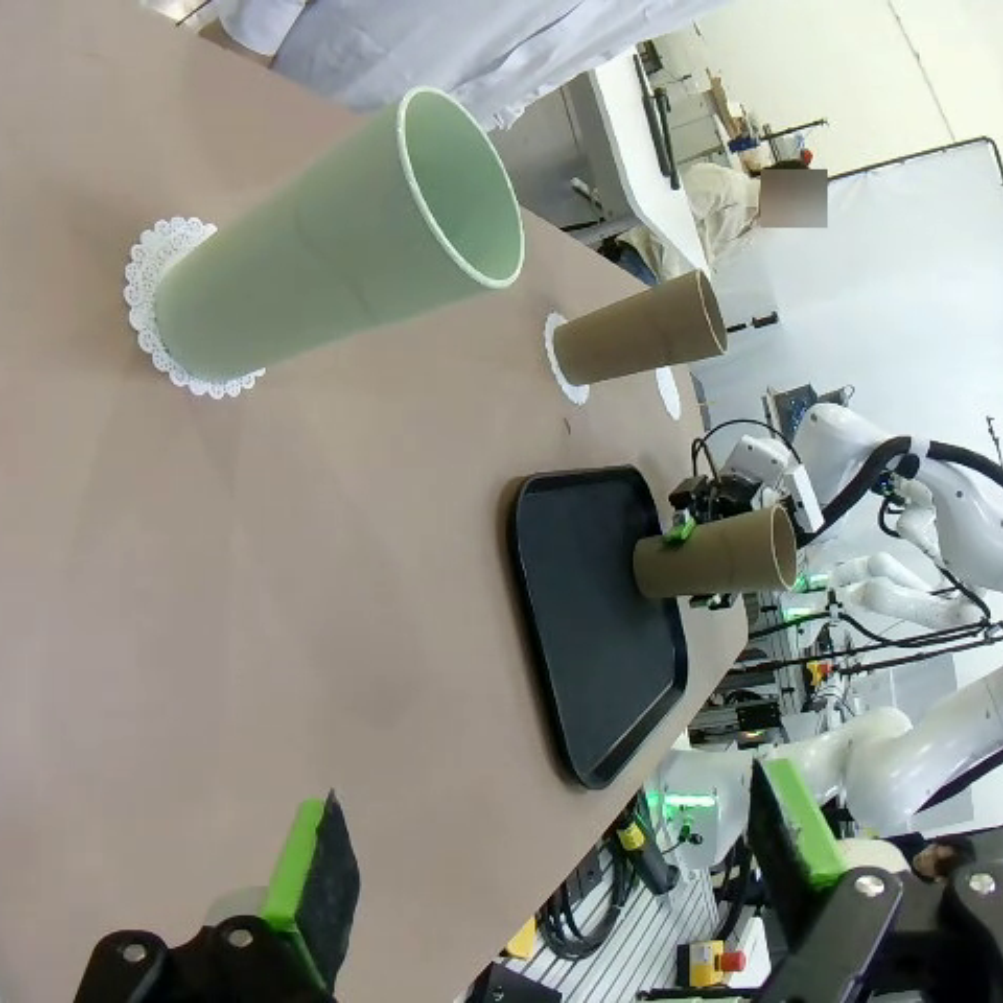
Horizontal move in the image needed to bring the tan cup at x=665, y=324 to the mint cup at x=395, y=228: left.
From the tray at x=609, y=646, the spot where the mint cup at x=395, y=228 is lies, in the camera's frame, 102 millimeters to the left, 221 millimeters up and 450 millimeters back.
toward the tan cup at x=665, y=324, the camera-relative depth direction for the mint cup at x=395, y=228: farther
